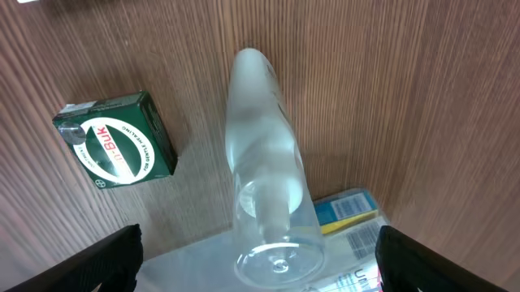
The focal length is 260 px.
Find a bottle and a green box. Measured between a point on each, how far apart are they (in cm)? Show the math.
Bottle: at (277, 234), depth ≈ 8.3 cm
Green box: at (110, 129), depth ≈ 17.8 cm
Gap across the image ≈ 11.4 cm
Depth gap = 17.8 - 8.3 = 9.5 cm
Straight-line distance = sqrt(gap across the image^2 + depth gap^2) = sqrt(11.4^2 + 9.5^2) = 14.8 cm
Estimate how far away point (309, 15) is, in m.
0.171
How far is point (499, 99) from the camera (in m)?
0.215
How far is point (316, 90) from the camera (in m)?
0.200
